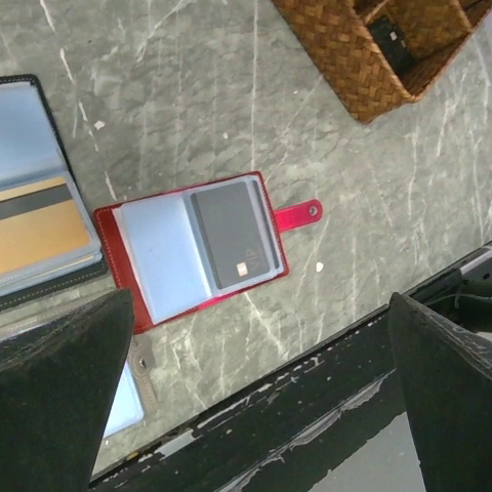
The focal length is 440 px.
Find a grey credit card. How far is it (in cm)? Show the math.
Pixel: (226, 209)
Opposite edges: (222, 185), (249, 277)
Size in the image = sqrt((249 - 222)**2 + (277 - 185)**2) = 96 px
True size ~ 8.5 cm
Distance from the camera = focal length * true size / size in the image = 440 * 8.5 / 96 = 39.0 cm
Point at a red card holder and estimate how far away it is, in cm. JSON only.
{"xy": [301, 214], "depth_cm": 43.3}
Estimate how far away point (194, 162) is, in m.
0.39
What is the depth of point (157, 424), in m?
0.36
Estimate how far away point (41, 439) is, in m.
0.09
